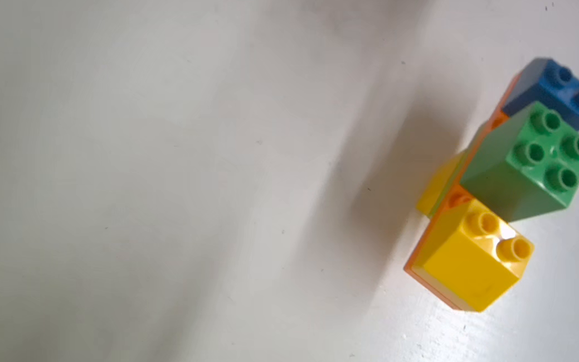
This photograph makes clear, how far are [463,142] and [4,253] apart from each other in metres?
0.278

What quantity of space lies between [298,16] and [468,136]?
0.140 meters

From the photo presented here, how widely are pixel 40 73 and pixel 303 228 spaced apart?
18.0cm

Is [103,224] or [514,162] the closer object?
[514,162]

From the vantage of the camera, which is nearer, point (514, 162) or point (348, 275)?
point (514, 162)

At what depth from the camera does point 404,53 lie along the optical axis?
25.8cm

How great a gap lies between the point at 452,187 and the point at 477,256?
4.6 centimetres

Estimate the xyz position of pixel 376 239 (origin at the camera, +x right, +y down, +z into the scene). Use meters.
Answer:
(0.055, 0.034, 0.227)

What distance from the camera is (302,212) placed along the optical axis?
0.747ft

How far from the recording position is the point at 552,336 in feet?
0.720

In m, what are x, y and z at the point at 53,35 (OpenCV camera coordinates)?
(-0.143, -0.083, 0.245)

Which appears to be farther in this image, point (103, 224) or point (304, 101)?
point (304, 101)

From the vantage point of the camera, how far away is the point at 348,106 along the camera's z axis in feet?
0.806

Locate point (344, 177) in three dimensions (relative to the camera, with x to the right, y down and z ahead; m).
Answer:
(0.036, -0.002, 0.234)

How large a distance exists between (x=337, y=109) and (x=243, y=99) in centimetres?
6.1

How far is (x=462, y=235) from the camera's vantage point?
5.64 inches

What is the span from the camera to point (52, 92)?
9.30 inches

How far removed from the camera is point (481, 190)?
0.546 ft

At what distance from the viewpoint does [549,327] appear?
0.220m

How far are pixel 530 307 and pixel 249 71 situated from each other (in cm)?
22.9

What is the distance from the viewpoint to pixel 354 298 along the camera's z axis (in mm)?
218
